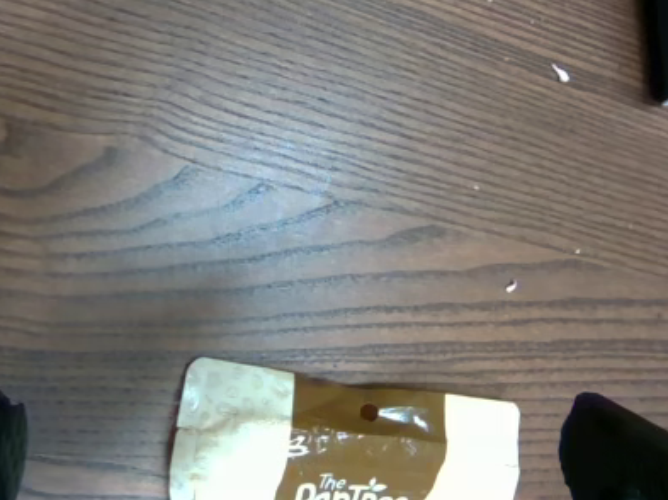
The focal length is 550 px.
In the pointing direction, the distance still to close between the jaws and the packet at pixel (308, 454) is 0.085 m.
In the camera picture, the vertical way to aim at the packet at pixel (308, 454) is down.
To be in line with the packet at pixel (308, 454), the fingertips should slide 0.012 m right.
